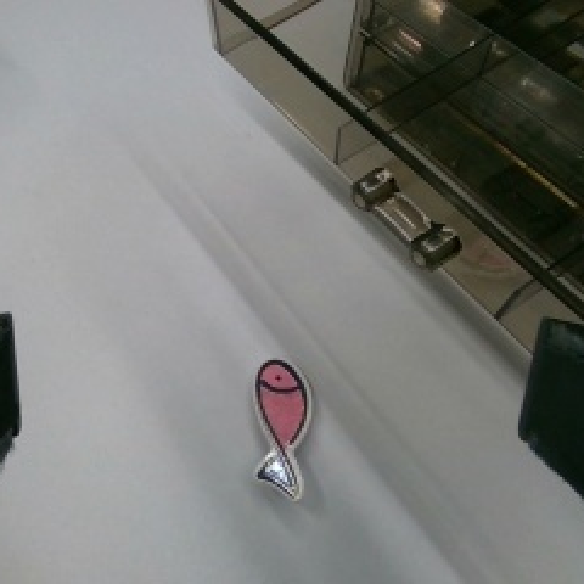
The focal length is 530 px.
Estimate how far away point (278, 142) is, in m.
0.275
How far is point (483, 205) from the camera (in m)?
0.245
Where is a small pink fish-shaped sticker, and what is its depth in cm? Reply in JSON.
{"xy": [283, 390], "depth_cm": 20.7}
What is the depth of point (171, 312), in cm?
23.2
